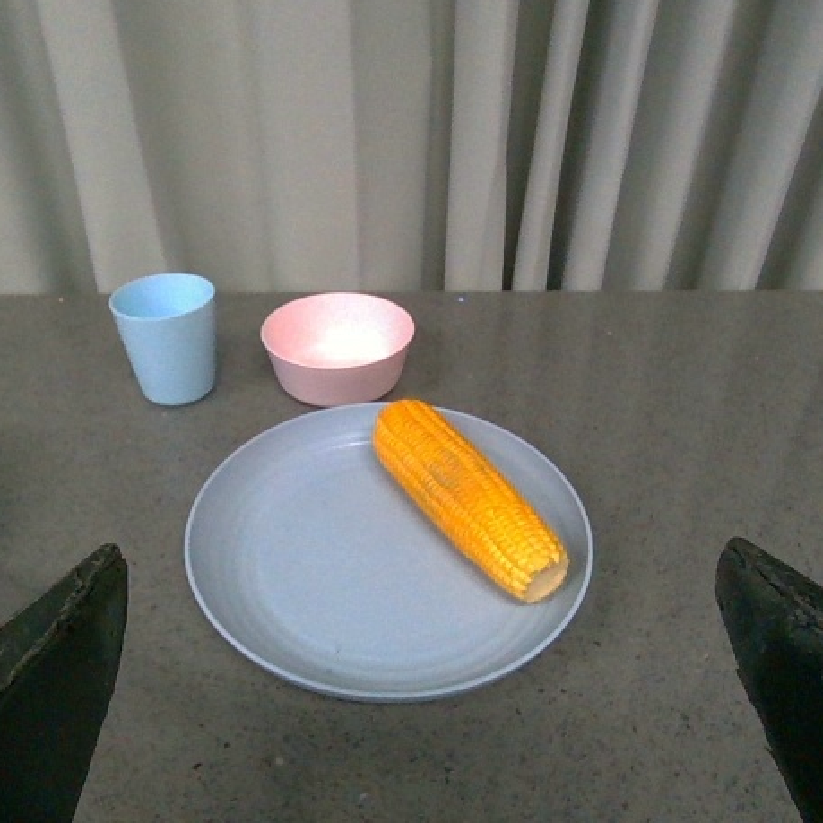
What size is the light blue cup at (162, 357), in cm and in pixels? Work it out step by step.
True size ≈ 10.4 cm
Edge pixels: (162, 275), (162, 404)
Apparent size = 404 - 275 = 129 px
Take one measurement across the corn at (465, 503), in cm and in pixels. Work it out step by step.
True size ≈ 4.5 cm
Edge pixels: (441, 528), (498, 471)
Apparent size = √((498 - 441)² + (528 - 471)²) = 81 px
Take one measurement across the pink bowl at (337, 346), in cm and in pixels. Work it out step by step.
True size ≈ 11.2 cm
Edge pixels: (270, 357), (411, 339)
Apparent size = √((411 - 270)² + (357 - 339)²) = 142 px
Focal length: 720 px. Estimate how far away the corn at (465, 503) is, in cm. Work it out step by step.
Depth = focal length · true size / apparent size = 720 · 4.5 / 81 = 40.0 cm
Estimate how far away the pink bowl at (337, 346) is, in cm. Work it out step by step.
Depth = focal length · true size / apparent size = 720 · 11.2 / 142 = 56.8 cm
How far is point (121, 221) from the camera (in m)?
0.686
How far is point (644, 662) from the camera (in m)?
0.358
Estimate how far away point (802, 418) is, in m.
0.538
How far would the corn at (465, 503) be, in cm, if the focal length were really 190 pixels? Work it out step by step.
Depth = focal length · true size / apparent size = 190 · 4.5 / 81 = 10.6 cm
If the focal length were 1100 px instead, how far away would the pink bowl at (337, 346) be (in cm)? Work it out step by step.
Depth = focal length · true size / apparent size = 1100 · 11.2 / 142 = 86.8 cm
